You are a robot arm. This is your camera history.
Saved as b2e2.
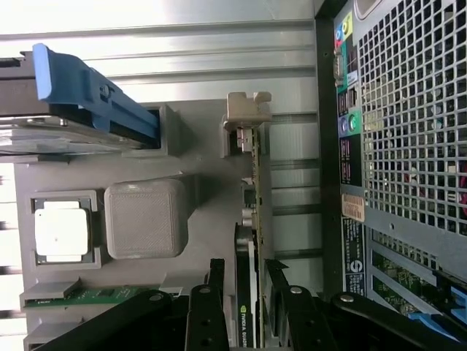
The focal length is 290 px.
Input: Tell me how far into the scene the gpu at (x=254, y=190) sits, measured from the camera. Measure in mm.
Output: 169
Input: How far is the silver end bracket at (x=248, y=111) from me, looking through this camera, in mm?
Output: 125
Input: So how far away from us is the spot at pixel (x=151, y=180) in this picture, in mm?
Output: 111
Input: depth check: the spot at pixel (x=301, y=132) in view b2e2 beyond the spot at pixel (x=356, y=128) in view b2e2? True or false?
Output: True.
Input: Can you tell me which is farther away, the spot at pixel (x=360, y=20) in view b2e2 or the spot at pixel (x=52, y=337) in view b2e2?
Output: spot at pixel (x=52, y=337) in view b2e2
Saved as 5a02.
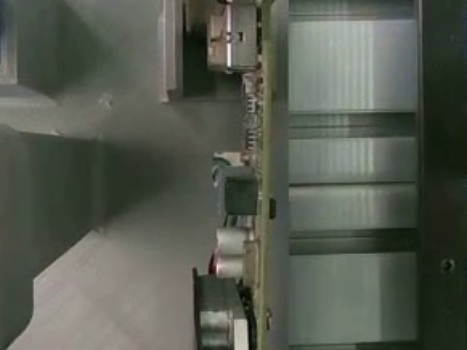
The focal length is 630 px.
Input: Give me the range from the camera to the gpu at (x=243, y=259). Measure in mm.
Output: 147
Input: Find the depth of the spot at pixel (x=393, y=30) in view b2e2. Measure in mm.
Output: 153
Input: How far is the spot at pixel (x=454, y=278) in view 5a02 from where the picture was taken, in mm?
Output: 205
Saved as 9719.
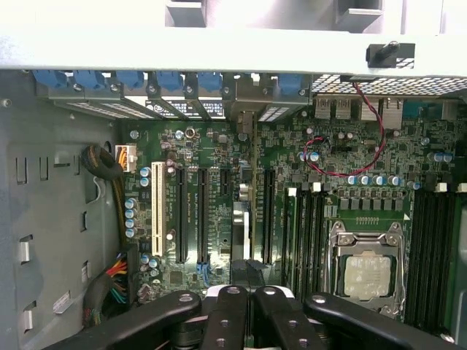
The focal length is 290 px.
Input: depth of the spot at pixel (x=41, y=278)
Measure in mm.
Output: 166
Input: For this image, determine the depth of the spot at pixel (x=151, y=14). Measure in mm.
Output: 272
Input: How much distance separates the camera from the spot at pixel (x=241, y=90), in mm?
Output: 153
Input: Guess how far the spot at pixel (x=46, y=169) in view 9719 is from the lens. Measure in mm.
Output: 169
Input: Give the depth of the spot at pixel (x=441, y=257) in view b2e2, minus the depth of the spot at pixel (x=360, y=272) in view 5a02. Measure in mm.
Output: -95
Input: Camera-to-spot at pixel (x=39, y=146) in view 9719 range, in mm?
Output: 161
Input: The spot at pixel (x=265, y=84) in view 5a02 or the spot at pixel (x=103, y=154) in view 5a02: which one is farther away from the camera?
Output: spot at pixel (x=103, y=154) in view 5a02
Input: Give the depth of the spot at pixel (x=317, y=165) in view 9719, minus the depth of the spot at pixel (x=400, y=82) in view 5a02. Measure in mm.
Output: 50
